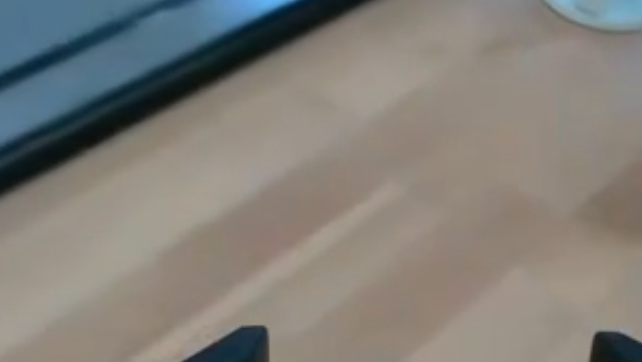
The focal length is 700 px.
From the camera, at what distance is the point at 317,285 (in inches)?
14.98

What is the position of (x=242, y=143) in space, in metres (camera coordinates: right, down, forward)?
(-0.050, -0.023, 0.458)

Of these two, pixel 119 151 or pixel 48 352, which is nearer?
pixel 48 352

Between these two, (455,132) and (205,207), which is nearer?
(205,207)

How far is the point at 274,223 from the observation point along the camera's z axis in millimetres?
412

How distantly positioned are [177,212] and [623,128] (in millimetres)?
299

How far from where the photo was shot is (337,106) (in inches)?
19.00

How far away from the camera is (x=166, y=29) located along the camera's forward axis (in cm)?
203.2

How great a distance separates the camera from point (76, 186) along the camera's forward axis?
0.43m

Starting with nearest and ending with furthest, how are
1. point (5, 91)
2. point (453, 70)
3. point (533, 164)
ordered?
point (533, 164), point (453, 70), point (5, 91)

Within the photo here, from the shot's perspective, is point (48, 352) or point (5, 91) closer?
point (48, 352)

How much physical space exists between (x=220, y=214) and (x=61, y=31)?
1.79 meters

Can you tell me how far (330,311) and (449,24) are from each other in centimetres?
27.8

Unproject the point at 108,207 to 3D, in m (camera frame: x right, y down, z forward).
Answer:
(-0.125, 0.017, 0.421)

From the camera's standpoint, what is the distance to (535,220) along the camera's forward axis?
0.41 m

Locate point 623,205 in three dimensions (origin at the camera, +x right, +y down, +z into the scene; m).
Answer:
(0.186, 0.015, 0.418)

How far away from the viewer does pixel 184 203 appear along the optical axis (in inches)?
16.65

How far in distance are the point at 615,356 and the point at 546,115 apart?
1.328 feet

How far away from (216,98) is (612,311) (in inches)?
11.38

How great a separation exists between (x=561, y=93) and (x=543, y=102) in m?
0.02

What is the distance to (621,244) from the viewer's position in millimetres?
398

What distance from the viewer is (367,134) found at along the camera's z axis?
1.522ft

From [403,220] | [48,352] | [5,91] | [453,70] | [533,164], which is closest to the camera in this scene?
[48,352]
